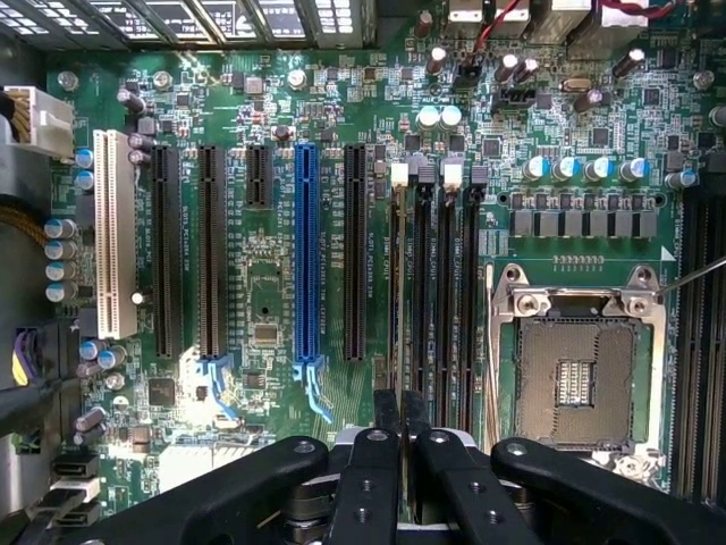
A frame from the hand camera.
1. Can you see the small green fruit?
no
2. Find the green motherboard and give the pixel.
272,284
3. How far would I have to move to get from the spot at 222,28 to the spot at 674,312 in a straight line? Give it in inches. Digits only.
9.0
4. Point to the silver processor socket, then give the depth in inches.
572,380, 7.5 inches
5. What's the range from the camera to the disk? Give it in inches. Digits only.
no disk visible
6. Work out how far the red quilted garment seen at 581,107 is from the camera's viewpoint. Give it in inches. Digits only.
not in frame
